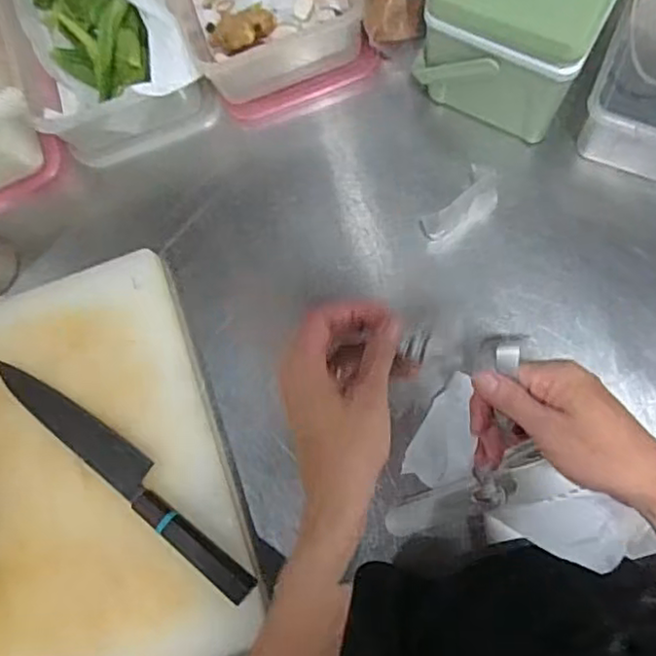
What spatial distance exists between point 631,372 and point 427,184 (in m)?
0.302

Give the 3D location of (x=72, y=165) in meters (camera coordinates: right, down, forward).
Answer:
(-0.264, -0.162, 0.705)

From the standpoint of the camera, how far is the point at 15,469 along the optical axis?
0.619 meters

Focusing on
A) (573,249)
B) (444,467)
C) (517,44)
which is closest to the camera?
(517,44)

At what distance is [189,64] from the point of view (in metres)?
0.604

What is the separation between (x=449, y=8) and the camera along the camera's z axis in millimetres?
522

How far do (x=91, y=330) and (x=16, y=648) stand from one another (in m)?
0.312

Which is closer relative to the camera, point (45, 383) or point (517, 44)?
point (517, 44)

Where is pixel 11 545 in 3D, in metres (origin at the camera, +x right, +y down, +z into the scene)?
(-0.306, 0.213, 0.605)

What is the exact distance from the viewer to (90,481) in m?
0.610

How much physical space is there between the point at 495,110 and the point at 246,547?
0.467 meters

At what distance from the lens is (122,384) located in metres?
0.627

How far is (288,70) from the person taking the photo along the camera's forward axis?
0.650m

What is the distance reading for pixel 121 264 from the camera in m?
0.657

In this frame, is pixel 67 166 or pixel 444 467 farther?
pixel 67 166

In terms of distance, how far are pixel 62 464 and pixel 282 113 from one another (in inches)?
16.10

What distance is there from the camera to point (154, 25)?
1.994 ft

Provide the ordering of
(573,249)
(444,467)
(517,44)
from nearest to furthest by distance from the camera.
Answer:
(517,44) → (444,467) → (573,249)

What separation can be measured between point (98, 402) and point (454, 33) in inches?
17.70

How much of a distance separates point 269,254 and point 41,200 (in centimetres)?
24.5

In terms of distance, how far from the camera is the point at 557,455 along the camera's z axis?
39.5 centimetres

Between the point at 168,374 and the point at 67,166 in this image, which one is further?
the point at 67,166

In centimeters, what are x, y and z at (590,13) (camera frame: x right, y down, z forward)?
(19.1, -22.3, 49.3)
